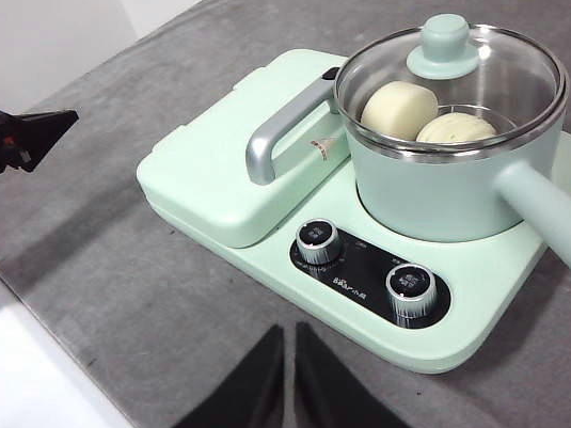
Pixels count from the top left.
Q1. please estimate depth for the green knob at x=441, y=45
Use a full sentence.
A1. From the lens, the green knob at x=441, y=45 is about 316 mm away.

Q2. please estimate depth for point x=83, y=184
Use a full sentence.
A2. From the lens, point x=83, y=184 is about 640 mm away.

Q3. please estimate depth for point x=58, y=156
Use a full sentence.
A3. From the lens, point x=58, y=156 is about 705 mm away.

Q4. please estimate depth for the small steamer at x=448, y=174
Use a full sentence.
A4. From the lens, the small steamer at x=448, y=174 is about 317 mm away.

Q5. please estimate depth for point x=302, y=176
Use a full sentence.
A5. From the lens, point x=302, y=176 is about 422 mm away.

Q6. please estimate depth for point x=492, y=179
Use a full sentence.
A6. From the lens, point x=492, y=179 is about 318 mm away.

